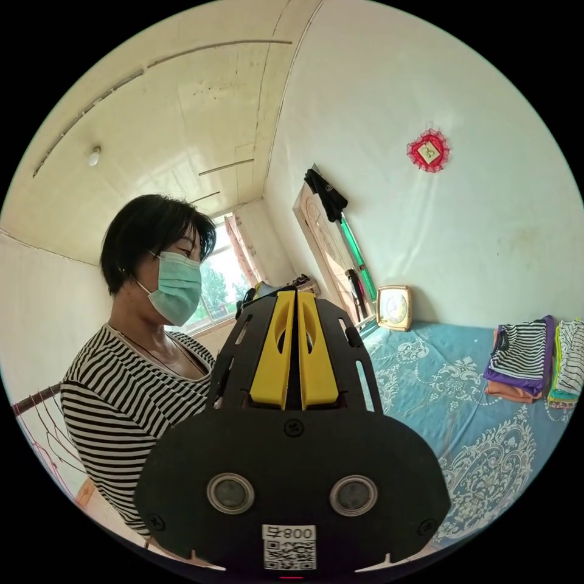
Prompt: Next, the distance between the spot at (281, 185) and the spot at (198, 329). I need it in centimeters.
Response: About 358.6 centimeters.

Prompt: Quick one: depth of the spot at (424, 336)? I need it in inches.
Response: Roughly 41.3 inches from the viewpoint.

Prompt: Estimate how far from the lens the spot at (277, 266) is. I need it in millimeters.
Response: Somewhere near 3760 millimeters.

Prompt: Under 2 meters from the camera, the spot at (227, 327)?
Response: no

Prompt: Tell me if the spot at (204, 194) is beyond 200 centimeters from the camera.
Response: yes

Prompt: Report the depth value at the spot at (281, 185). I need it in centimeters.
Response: Approximately 267.6 centimeters.

